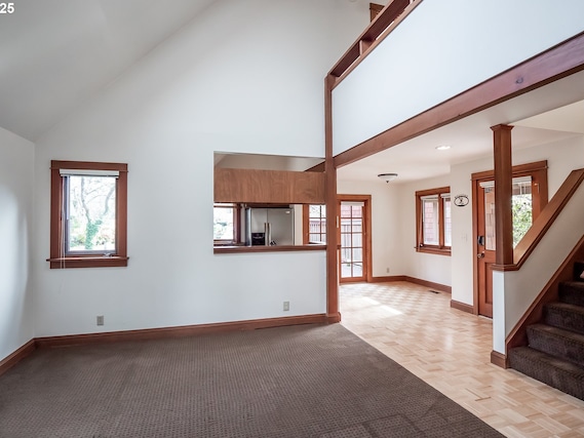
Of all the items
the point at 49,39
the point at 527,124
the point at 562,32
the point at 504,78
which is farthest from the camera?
the point at 527,124

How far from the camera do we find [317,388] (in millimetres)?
2710

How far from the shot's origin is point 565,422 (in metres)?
2.21

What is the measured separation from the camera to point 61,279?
3.76 meters

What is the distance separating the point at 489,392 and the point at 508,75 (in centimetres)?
236

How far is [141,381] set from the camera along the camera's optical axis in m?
2.89

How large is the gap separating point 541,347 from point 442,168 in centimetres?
333

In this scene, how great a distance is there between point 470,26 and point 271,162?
13.6 ft

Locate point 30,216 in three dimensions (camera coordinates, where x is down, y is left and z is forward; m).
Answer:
(-0.02, 2.85, 3.63)

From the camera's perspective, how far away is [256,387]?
2746 millimetres

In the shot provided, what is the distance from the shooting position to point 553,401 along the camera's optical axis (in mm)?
2478

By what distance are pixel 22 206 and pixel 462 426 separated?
441 cm

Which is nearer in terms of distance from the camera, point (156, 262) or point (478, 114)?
point (478, 114)

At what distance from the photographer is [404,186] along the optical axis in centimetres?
759

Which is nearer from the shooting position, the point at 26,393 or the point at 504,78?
the point at 504,78

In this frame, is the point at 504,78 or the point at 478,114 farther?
the point at 478,114

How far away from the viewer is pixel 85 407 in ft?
8.11

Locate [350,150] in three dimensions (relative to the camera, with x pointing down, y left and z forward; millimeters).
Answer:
(-846, -722, 4051)

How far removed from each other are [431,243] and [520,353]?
4.18m

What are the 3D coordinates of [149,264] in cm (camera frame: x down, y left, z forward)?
(54, 171, 396)

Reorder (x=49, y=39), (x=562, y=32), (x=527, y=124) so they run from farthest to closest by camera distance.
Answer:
(x=527, y=124) → (x=49, y=39) → (x=562, y=32)

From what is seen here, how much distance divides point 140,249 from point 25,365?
150 centimetres

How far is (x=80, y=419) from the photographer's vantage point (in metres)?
2.33
